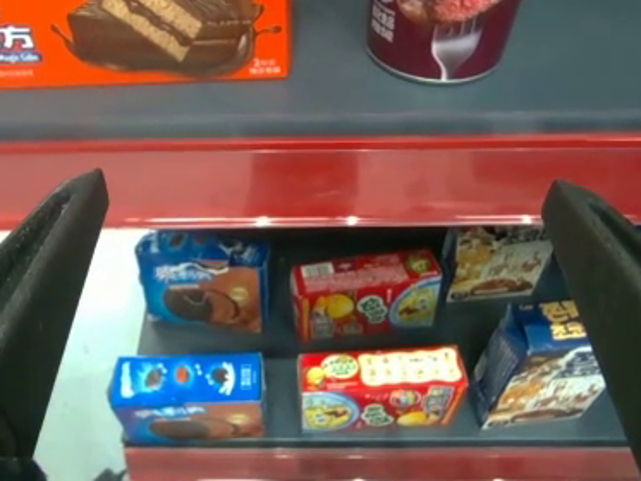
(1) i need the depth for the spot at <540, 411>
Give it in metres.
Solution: Approx. 0.534 metres
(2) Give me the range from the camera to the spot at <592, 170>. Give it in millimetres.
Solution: Approx. 244 millimetres
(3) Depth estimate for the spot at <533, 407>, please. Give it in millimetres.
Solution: Approx. 527 millimetres
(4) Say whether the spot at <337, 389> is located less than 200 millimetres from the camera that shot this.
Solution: Nope
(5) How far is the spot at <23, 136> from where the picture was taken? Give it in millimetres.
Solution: Approx. 237 millimetres
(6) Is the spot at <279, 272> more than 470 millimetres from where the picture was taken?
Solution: Yep
